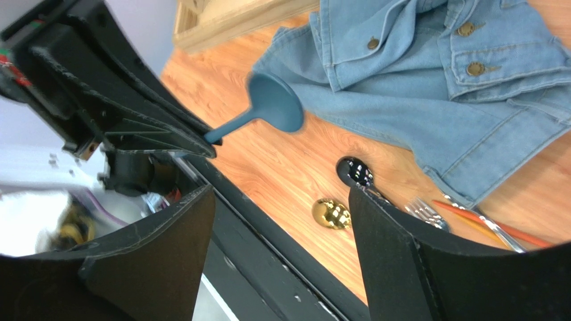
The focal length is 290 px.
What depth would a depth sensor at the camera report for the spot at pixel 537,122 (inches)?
Its depth is about 11.0 inches.
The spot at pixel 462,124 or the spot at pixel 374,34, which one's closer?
The spot at pixel 462,124 is nearer the lens.
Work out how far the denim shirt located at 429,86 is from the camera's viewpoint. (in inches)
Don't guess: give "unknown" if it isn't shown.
It's 14.4 inches away.
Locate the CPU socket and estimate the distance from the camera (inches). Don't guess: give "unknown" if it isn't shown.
unknown
